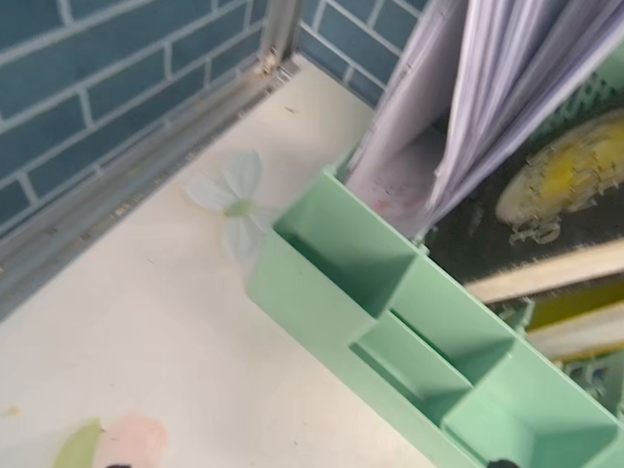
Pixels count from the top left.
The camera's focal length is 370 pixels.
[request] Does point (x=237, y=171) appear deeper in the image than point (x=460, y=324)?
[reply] Yes.
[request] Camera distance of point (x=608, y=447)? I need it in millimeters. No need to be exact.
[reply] 222
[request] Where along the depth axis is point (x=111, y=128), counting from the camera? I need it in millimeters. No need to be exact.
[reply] 343
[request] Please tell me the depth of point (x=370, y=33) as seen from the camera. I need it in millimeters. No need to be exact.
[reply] 447
